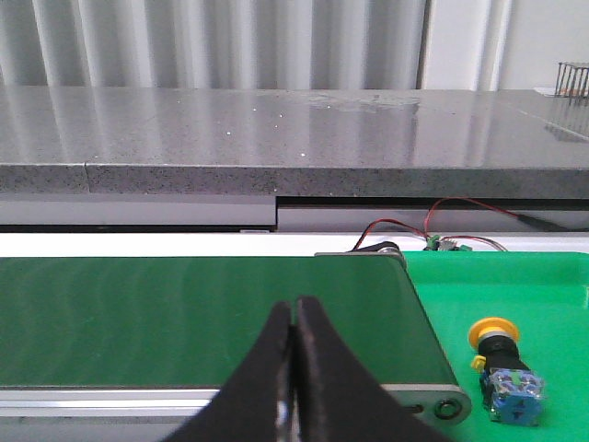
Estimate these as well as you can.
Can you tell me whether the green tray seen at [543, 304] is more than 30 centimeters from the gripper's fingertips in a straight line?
Yes
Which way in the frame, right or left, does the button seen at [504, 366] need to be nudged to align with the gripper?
Left
